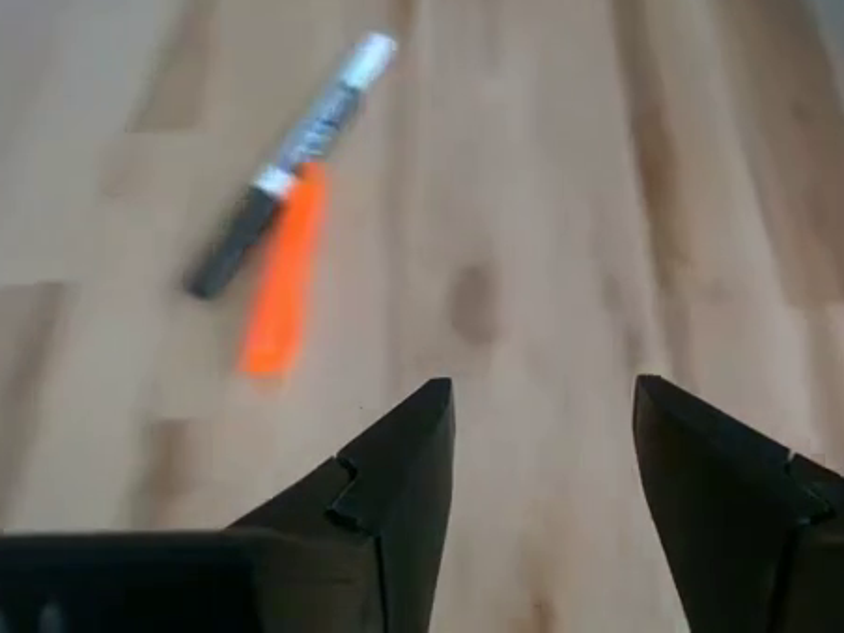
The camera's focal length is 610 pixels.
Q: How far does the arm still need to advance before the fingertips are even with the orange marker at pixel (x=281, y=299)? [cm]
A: The orange marker at pixel (x=281, y=299) is 10.3 centimetres ahead.
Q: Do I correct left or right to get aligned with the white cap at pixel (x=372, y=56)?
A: I'd say left.
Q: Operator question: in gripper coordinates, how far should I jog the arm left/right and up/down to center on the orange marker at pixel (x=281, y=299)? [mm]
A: Aligning the claw with the orange marker at pixel (x=281, y=299) in gripper coordinates takes 86 millimetres to the left and 21 millimetres down.
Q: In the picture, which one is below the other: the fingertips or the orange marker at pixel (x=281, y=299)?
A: In the picture, the fingertips are below the orange marker at pixel (x=281, y=299).
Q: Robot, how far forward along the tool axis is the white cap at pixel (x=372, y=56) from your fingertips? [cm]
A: 18.4 centimetres from the fingertips.
